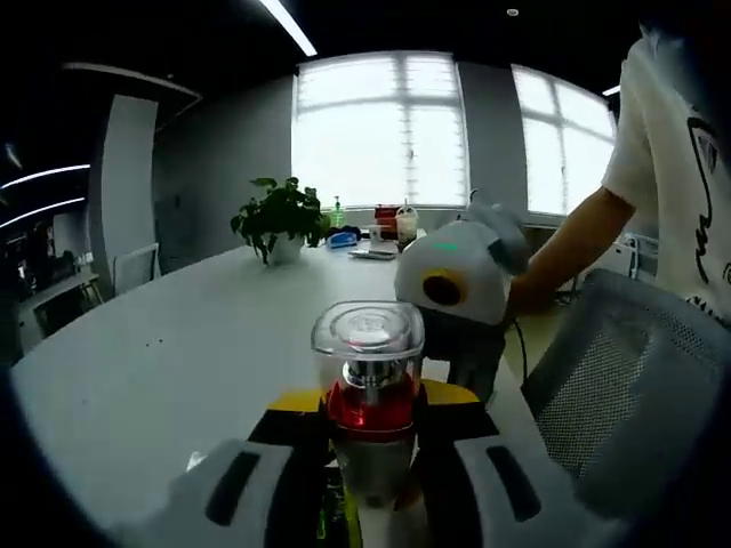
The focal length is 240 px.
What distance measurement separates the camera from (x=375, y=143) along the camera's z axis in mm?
2143

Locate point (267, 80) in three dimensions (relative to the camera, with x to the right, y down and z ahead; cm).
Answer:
(-119.5, -223.7, 193.4)

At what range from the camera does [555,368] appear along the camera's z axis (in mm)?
206

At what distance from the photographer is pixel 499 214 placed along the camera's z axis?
5.32 inches

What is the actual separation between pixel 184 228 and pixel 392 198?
2639 mm

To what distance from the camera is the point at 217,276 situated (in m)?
0.722

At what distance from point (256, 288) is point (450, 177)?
2148 millimetres

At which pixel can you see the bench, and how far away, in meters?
[171, 354], 0.288 meters

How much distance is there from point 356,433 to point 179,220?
349.0 centimetres

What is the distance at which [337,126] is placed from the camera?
6.937 feet

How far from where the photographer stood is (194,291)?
58.1 cm

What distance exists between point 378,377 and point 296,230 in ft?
2.621

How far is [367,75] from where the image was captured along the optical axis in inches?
75.35

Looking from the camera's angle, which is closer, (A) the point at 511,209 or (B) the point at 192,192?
(A) the point at 511,209

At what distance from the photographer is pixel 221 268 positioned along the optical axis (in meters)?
0.828

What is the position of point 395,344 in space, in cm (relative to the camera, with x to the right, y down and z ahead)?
(0.9, 2.5, 8.3)

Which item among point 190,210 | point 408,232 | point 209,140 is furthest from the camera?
point 190,210

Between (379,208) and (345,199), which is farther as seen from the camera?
(345,199)
